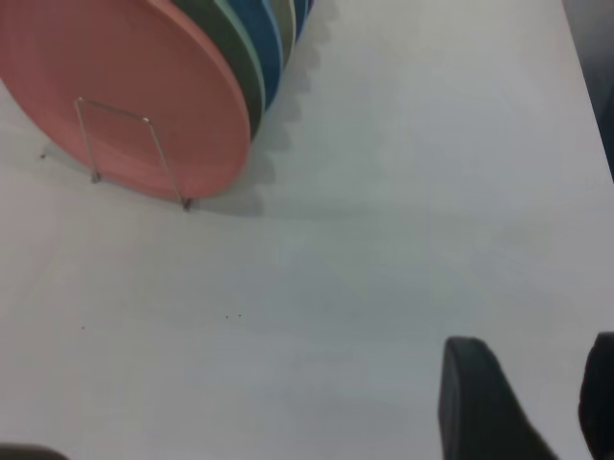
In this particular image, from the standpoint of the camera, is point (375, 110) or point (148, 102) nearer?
point (148, 102)

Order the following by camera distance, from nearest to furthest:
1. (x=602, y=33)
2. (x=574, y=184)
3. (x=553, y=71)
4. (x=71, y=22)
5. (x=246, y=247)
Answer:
(x=71, y=22) → (x=246, y=247) → (x=574, y=184) → (x=553, y=71) → (x=602, y=33)

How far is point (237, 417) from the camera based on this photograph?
0.41 metres

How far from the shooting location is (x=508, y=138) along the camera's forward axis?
0.56m

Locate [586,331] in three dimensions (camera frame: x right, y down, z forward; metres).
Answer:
(0.220, 0.075, 0.455)

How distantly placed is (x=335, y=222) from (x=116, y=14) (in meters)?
0.23

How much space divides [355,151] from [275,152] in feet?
0.24

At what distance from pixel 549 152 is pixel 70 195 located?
0.43 m

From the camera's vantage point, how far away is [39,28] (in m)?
0.40

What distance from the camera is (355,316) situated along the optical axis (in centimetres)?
45.3

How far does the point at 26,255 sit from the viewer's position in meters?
0.47

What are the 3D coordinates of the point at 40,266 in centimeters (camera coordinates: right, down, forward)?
(-20.6, 2.5, 46.4)

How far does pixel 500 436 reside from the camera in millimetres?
88

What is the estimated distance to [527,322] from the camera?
17.97 inches

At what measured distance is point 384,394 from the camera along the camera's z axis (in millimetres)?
422

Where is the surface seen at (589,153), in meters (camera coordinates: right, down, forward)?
(0.268, -0.076, 0.549)

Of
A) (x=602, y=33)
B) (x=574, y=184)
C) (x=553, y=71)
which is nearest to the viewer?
(x=574, y=184)

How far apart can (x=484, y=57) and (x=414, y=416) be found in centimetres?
38.5

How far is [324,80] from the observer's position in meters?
0.58

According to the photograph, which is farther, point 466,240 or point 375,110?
point 375,110

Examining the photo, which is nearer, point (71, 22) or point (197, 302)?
point (71, 22)

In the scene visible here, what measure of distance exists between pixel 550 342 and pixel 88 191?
39.4 centimetres

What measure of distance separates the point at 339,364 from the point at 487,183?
0.22 meters
